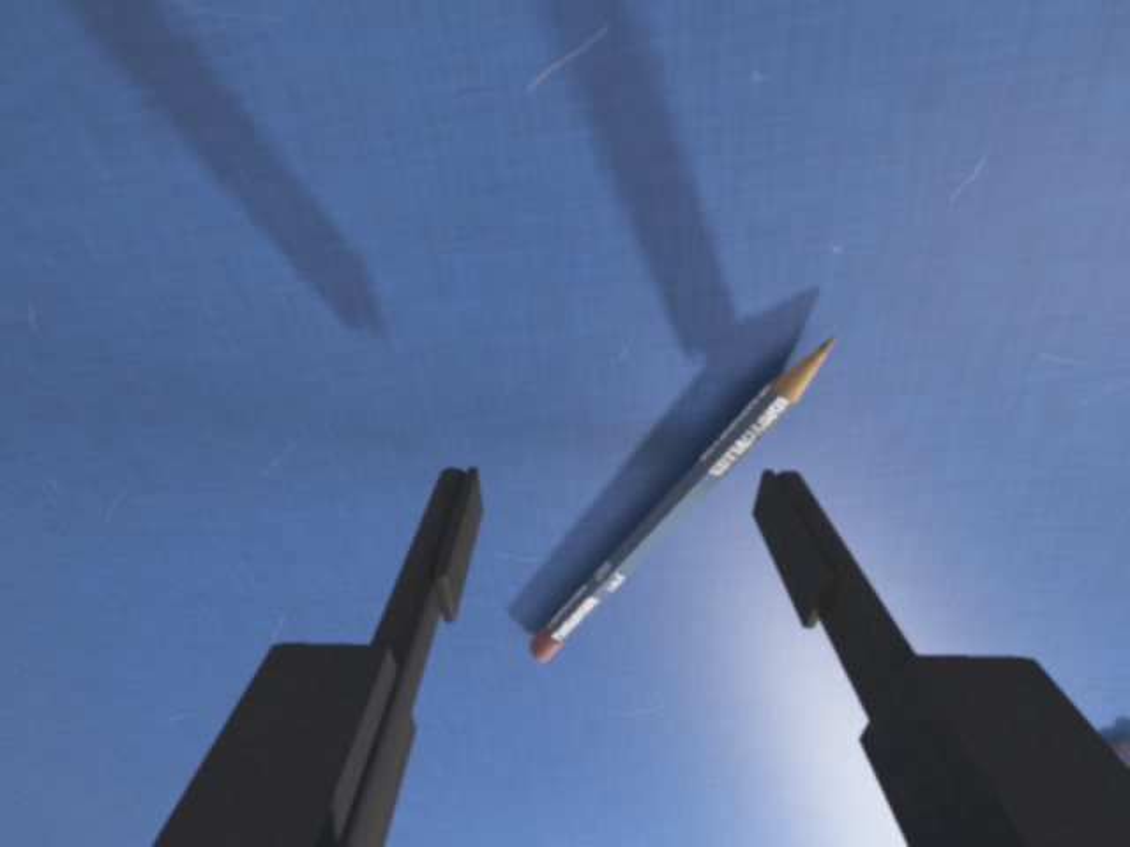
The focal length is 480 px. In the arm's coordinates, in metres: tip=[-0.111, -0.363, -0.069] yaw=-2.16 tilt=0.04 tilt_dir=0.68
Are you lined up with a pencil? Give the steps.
Pencil: at (682, 498)
Where the gripper would land: (615, 450)
Offset right in the picture ≈ 0.019 m
Offset up in the picture ≈ -0.010 m
Picture right, in the arm's axes = (cos(yaw), sin(yaw)) = (cos(-2.16), sin(-2.16)) = (-0.556, -0.831)
Picture up, in the arm's axes = (-sin(yaw), cos(yaw)) = (0.831, -0.556)
Move = offset right × picture right + offset up × picture up = 0.019 × (-0.556, -0.831) + (-0.010) × (0.831, -0.556) = (-0.019, -0.010) m
Goal = tip + move = (-0.111, -0.363) + (-0.019, -0.010) = (-0.130, -0.373) m
Length of the move = √((-0.019)² + (-0.010)²) = 0.021 m
Lined up (within 0.02 m)? 0.021 ≥ 0.02, so no
